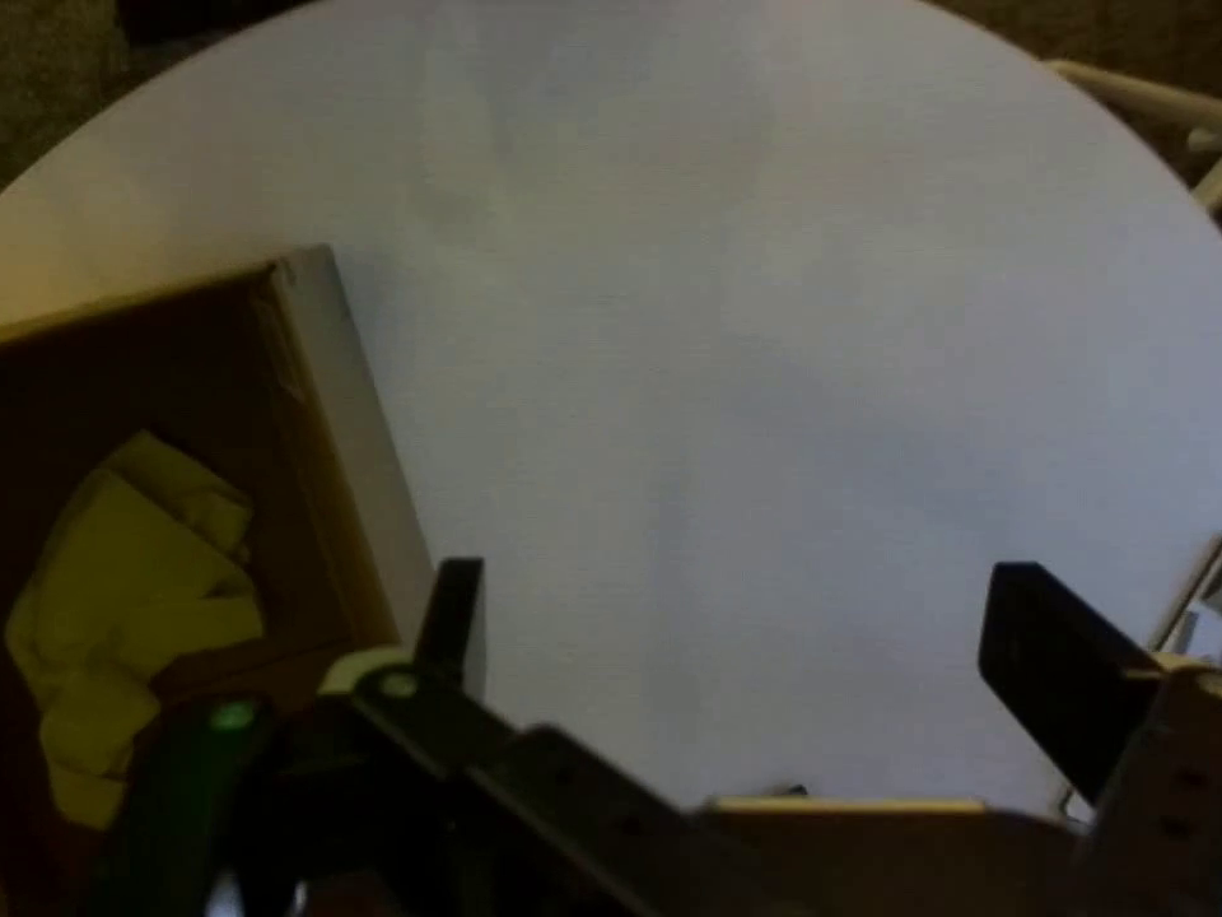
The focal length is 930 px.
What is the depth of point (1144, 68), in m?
1.47
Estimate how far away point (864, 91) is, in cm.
67.6
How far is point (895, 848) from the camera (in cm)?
9.0
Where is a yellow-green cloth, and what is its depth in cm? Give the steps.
Pixel: (135, 596)
Edge pixels: (41, 721), (229, 485)
Size in pixels = sqrt((229 - 41)^2 + (721 - 485)^2) = 302 px
Actual size: about 22.9 cm
Depth = focal length * actual size / size in pixels = 930 * 22.9 / 302 = 70.5 cm
